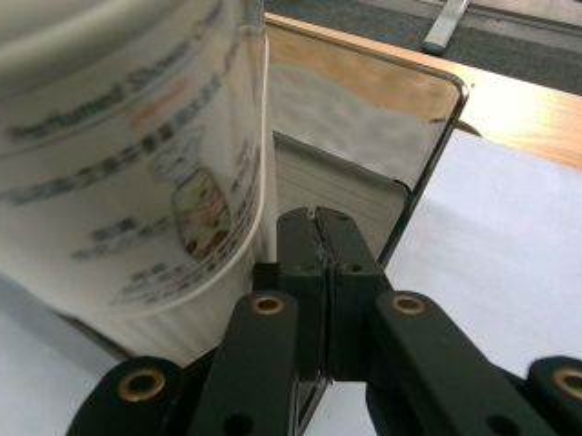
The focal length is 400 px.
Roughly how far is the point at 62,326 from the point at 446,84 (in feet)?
0.681

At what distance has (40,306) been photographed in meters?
0.193

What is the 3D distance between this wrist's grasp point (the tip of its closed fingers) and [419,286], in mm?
104

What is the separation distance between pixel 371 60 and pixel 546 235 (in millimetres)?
128

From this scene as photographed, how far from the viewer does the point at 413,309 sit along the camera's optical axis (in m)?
0.071

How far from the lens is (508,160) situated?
9.17 inches

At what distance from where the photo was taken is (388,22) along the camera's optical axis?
133.3 centimetres

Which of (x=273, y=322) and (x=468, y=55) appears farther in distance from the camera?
(x=468, y=55)

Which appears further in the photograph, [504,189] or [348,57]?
[504,189]

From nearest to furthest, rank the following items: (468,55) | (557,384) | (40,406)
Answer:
1. (557,384)
2. (40,406)
3. (468,55)

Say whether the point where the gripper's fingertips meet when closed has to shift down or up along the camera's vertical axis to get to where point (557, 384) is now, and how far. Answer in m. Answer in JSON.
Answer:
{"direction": "down", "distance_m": 0.017}

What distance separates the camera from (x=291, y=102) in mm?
221

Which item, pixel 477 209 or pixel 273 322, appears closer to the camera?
pixel 273 322

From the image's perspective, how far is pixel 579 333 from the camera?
0.600ft

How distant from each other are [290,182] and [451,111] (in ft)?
0.324

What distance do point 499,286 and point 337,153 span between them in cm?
10.9

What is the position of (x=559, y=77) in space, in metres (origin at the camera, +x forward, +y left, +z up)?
(1.183, -0.789, 0.416)

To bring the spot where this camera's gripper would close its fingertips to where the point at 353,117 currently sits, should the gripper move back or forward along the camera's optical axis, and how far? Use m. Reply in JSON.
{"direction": "forward", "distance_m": 0.093}

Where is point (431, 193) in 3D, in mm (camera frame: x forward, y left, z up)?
(223, -78, 14)

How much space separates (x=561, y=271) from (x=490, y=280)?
1.41 inches

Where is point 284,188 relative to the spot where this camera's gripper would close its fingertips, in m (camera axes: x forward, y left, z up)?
(0.113, 0.009, 0.023)

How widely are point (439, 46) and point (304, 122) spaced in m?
1.197

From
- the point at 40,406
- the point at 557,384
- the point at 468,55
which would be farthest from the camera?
the point at 468,55

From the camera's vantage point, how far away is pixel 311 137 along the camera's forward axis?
0.235 m

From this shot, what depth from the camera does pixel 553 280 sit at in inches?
7.70

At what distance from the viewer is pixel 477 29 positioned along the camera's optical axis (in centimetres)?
130.0

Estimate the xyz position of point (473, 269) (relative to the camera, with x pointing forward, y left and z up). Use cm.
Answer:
(19.9, -9.1, -2.6)
